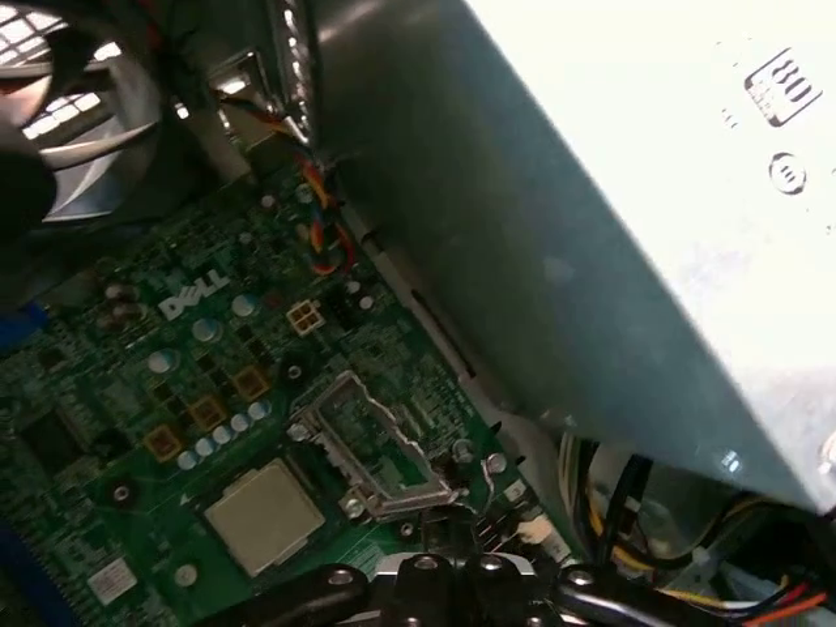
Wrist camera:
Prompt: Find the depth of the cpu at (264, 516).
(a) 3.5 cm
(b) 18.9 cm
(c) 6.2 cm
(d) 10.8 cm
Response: b

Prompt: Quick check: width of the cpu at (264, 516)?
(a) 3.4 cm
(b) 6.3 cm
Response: a

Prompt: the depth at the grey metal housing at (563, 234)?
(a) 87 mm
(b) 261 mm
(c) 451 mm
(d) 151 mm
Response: a

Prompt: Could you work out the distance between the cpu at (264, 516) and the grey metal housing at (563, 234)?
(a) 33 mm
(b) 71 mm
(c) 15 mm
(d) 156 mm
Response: d

